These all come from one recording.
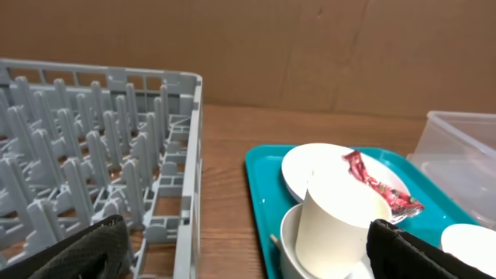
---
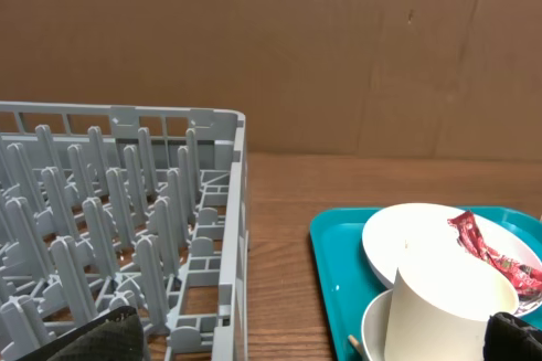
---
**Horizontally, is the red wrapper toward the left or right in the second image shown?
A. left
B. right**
B

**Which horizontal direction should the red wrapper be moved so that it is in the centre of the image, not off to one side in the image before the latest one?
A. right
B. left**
B

